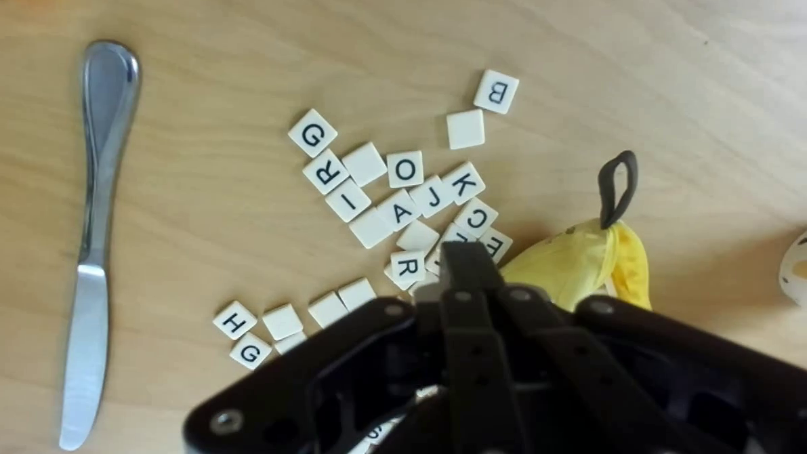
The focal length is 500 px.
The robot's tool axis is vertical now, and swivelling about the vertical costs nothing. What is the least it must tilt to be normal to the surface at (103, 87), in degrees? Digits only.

1

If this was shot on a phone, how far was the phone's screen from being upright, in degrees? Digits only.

66

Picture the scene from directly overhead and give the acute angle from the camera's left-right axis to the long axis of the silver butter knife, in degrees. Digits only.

74

